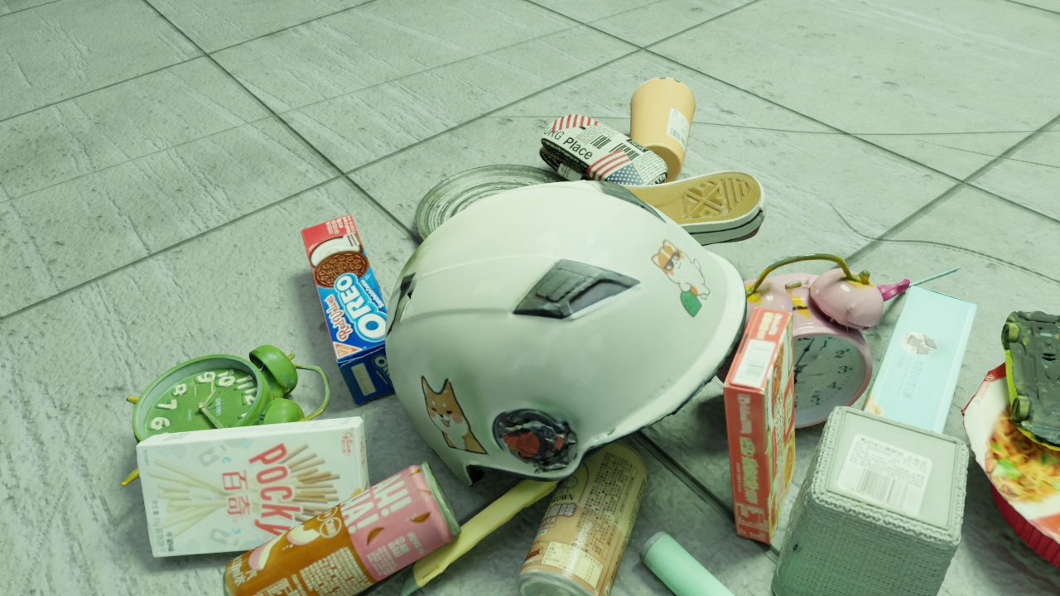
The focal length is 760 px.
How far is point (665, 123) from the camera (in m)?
0.840
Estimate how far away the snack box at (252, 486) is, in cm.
54.5
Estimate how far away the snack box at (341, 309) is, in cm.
70.8
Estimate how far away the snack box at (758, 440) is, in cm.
50.4
